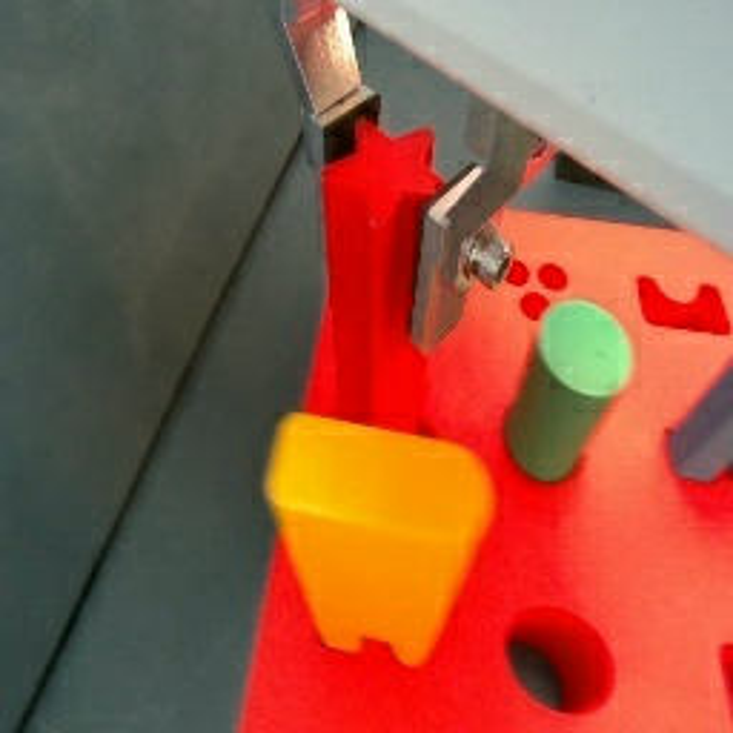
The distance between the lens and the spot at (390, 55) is 0.440m.
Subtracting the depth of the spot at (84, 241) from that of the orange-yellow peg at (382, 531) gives -0.163m.
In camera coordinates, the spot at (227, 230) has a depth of 0.311m.
